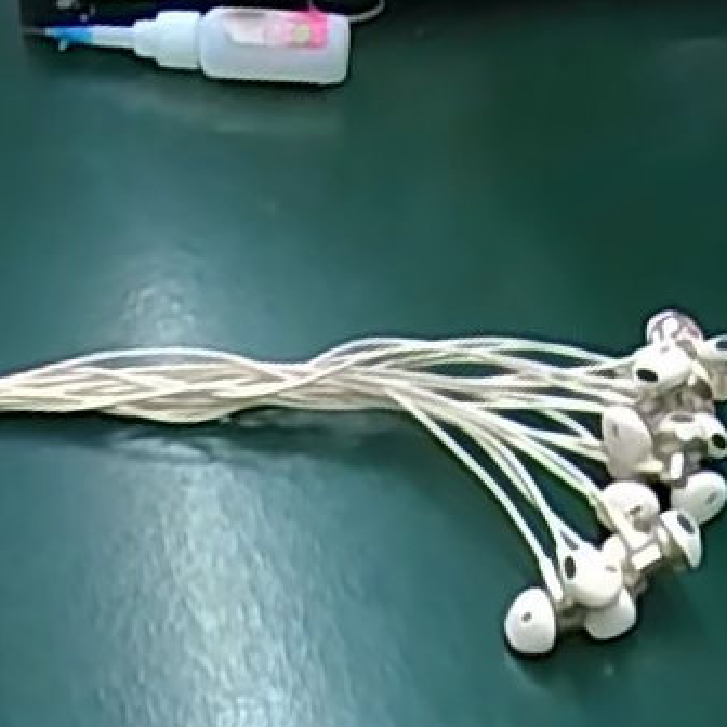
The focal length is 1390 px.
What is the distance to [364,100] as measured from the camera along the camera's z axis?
0.567 metres

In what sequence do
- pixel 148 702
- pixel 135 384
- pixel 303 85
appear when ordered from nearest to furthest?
pixel 148 702 < pixel 135 384 < pixel 303 85

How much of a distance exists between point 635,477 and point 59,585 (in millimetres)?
154

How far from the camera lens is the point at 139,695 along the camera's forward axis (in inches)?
13.19

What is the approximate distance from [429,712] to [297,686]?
0.033 m

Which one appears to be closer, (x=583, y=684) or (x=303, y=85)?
(x=583, y=684)

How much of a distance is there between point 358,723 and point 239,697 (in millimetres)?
30

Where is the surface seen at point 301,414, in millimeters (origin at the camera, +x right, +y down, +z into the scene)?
(-18, 15, 408)

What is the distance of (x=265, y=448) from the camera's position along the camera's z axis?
40.9cm

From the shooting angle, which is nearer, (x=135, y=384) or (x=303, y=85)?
(x=135, y=384)

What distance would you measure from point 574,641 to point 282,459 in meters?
0.106

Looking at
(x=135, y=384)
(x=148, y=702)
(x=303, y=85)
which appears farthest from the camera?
(x=303, y=85)

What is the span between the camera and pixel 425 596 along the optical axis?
1.177 feet

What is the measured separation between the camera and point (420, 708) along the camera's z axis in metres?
0.334

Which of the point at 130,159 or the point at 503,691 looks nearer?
the point at 503,691

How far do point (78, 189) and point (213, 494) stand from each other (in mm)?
217

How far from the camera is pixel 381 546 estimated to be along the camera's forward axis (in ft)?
1.225

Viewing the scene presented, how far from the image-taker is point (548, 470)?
1.223 feet

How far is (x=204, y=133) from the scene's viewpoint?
0.559 m

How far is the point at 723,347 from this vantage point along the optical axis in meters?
0.382

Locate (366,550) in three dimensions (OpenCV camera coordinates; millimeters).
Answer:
(1, 50, 372)

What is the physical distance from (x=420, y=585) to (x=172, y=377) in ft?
0.316

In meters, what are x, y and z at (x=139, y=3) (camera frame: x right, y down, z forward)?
(-0.089, -0.143, 0.549)
